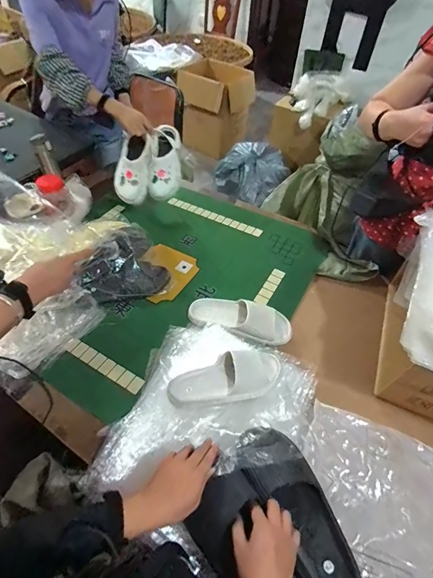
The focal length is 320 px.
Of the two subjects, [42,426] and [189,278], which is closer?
[42,426]

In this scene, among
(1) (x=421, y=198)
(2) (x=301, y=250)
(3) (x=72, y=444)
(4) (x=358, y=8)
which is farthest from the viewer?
(4) (x=358, y=8)

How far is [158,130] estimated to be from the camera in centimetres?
103.1

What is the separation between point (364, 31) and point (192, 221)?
164.1 cm

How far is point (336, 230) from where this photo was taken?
5.540 feet

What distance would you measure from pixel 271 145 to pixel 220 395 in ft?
6.047

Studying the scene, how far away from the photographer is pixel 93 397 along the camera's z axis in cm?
74.5

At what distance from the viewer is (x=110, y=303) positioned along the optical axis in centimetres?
88.2

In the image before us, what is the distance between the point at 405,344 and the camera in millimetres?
578

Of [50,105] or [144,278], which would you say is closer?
[144,278]

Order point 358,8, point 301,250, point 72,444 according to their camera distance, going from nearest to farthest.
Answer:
point 72,444 → point 301,250 → point 358,8

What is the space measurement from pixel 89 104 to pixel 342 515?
1.243 meters

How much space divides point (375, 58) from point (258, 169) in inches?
35.49

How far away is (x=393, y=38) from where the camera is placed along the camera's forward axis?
171.9 centimetres

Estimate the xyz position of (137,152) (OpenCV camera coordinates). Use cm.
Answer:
(-26.0, -44.6, 105.3)

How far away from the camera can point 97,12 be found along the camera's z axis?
107.5cm

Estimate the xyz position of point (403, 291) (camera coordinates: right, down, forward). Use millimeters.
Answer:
(397, 5, 683)

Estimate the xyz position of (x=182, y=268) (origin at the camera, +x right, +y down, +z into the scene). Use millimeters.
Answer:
(-106, -64, 994)

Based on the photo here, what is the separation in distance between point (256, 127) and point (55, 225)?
1.907m

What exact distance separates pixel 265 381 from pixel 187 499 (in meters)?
0.314

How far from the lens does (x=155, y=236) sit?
1162mm

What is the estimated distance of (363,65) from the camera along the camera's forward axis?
6.274 feet

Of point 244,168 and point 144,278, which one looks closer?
point 144,278
